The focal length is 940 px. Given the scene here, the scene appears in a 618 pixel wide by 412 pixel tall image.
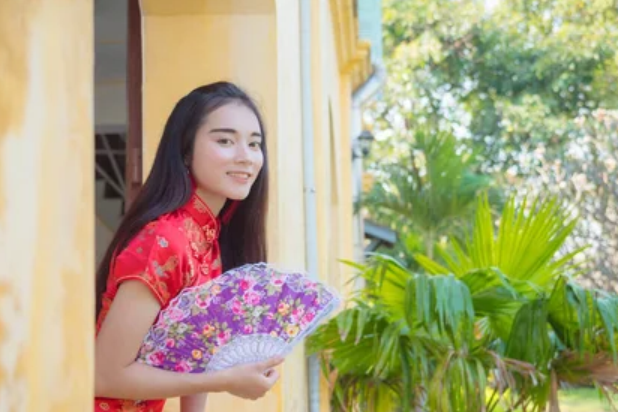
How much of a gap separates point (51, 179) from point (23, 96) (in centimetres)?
15

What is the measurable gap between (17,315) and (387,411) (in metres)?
4.73

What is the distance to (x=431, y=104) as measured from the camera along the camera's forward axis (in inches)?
904

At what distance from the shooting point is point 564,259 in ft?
16.0

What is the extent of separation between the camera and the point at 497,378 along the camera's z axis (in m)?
4.75

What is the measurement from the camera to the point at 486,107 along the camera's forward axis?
22.1 meters

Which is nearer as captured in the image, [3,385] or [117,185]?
[3,385]

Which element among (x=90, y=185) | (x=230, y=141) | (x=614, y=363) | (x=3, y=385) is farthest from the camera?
(x=614, y=363)

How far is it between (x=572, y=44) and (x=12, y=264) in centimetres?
2123

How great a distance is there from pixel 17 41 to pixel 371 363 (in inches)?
161

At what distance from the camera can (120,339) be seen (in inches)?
76.9

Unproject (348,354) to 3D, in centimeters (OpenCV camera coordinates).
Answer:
(21, 80, 504)

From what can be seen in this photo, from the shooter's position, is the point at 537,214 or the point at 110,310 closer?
the point at 110,310

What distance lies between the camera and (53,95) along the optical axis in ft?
4.16

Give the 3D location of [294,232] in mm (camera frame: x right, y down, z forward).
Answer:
(-69, 130, 4517)

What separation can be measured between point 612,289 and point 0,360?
11276 mm

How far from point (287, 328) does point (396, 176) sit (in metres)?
8.79

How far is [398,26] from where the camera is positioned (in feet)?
75.7

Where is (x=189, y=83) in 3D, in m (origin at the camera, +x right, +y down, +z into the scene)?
(-0.47, -0.48, 3.68)

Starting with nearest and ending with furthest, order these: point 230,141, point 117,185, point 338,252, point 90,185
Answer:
1. point 90,185
2. point 230,141
3. point 117,185
4. point 338,252

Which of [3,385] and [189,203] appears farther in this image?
[189,203]

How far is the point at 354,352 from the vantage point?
16.5 ft

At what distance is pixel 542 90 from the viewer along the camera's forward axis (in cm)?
2165
